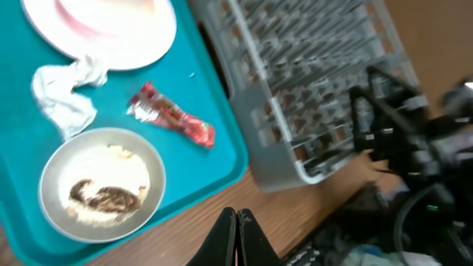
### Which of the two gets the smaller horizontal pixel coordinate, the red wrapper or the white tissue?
the white tissue

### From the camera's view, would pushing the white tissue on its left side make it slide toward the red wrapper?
yes

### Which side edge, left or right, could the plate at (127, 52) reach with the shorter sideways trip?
left

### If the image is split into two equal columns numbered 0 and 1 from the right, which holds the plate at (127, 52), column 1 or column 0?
column 1

